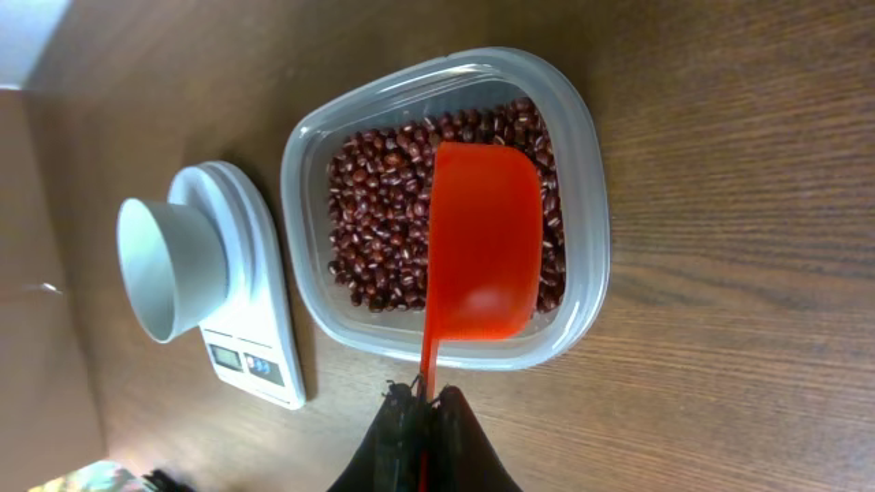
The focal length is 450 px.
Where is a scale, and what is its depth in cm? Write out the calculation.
Location: (248, 327)
Opposite edges: (208, 161), (267, 399)
Apparent span = √((267 - 208)² + (399 - 161)²) = 245 px
True span ≈ 22.2 cm
Distance from the camera = focal length · true span / apparent span = 450 · 22.2 / 245 = 40.8 cm
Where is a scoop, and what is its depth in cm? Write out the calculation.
Location: (484, 216)
Opposite edges: (429, 270), (538, 277)
Apparent span = √((538 - 429)² + (277 - 270)²) = 109 px
True span ≈ 2.6 cm
Distance from the camera = focal length · true span / apparent span = 450 · 2.6 / 109 = 10.7 cm
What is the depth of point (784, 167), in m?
0.160
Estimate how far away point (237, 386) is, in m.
0.453
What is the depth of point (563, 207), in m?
0.137
